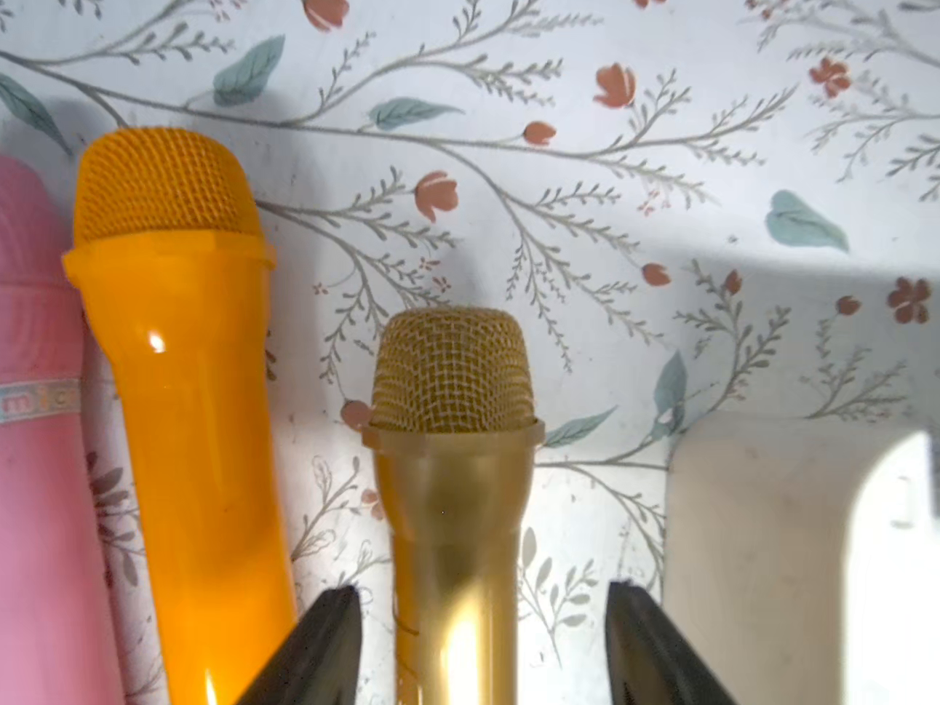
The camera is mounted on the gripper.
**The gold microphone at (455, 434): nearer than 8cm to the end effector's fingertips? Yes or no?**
Yes.

